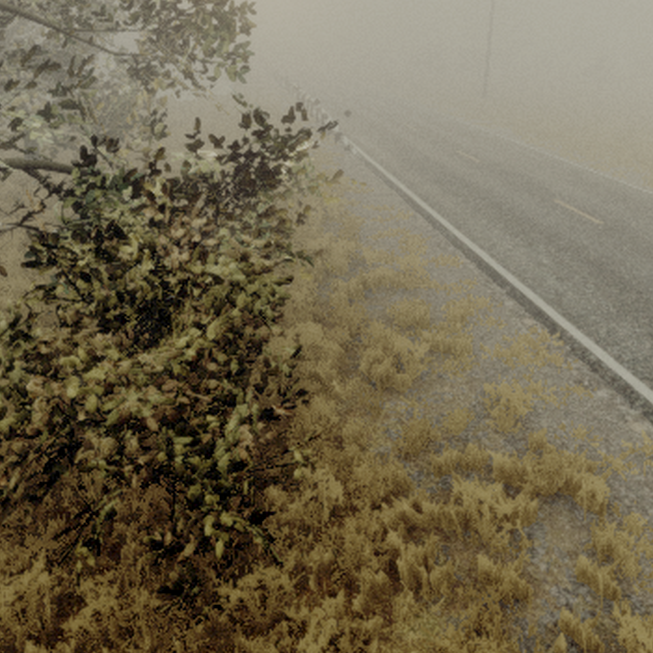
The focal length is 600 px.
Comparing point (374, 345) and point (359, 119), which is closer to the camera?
point (374, 345)

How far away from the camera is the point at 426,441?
719 cm

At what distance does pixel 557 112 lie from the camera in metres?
32.3

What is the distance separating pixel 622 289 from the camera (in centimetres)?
1062

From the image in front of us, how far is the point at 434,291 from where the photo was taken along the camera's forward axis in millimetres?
11339

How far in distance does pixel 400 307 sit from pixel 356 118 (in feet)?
77.5

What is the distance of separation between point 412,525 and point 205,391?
259 centimetres

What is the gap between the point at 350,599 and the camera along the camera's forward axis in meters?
5.84

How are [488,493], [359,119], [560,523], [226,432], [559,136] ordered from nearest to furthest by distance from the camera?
1. [226,432]
2. [488,493]
3. [560,523]
4. [559,136]
5. [359,119]

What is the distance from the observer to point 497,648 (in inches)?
198

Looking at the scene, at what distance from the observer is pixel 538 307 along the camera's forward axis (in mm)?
10281

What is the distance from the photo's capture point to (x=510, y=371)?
28.8 ft

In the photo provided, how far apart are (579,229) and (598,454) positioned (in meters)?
8.05

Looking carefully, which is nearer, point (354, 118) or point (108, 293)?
point (108, 293)

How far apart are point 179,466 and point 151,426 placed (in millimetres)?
366

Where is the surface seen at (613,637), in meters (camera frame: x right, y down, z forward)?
(2.40, 2.53, 5.16)

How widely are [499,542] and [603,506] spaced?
3.77ft

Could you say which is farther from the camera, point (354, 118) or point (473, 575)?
point (354, 118)

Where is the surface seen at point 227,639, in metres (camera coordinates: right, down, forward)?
(-0.80, 2.60, 5.59)

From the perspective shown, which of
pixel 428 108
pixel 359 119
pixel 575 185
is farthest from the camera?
pixel 428 108

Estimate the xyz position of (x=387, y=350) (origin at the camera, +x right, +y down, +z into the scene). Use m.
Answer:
(0.95, 0.30, 8.98)

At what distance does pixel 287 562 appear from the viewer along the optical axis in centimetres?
550
